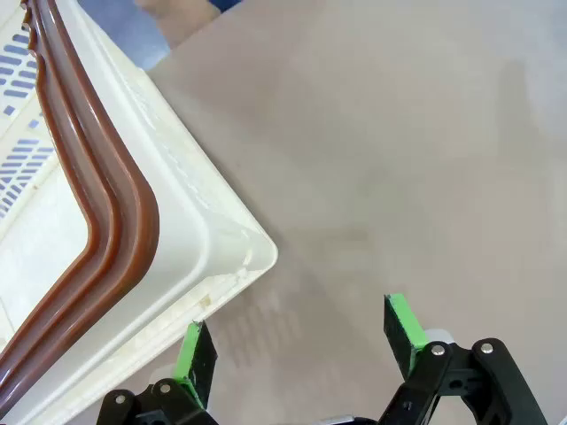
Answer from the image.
So how far away from us is pixel (262, 359) in this picture (centimetres)? Tell me briefly.
26.4 cm, roughly.
Guess how far pixel (376, 323) is from the lens. (Unit: centimetres) Tell me briefly.
About 25.7 cm from the camera.
Estimate depth: pixel (536, 172). (Unit: centimetres) Tell me briefly.
Depth: 25.3 cm.
Tell me which of pixel (477, 374) and pixel (267, 82) sits nearer to the lens. Tell me briefly.
Closer: pixel (477, 374)
Quick one: depth of pixel (257, 103) (centimetres)? Tell me briefly.
Close to 27.9 cm.
Q: distance between pixel (376, 323) and pixel (532, 41) (centimetres)? Tell me briefly.
Around 38.0 cm.
